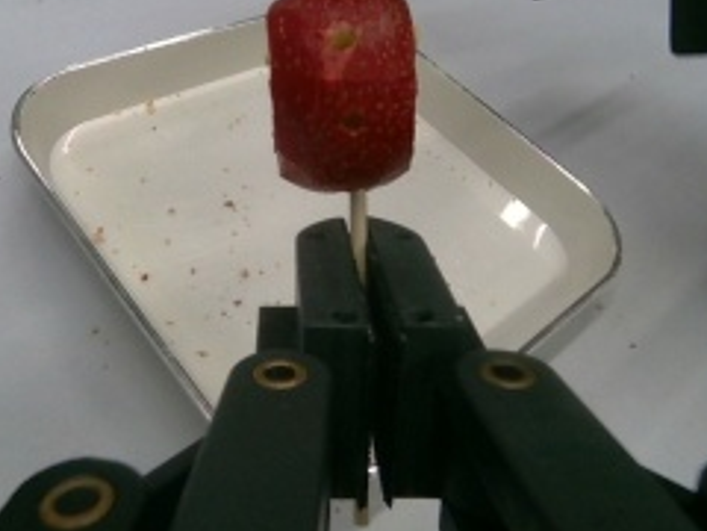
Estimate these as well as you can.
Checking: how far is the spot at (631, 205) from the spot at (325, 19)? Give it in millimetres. 208 mm.
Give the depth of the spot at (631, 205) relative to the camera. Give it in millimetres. 256 mm.
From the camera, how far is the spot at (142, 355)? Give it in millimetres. 160 mm.
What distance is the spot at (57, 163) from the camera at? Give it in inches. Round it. 7 in.
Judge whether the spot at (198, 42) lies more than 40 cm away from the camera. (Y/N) N.
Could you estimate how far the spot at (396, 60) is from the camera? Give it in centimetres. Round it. 8 cm.
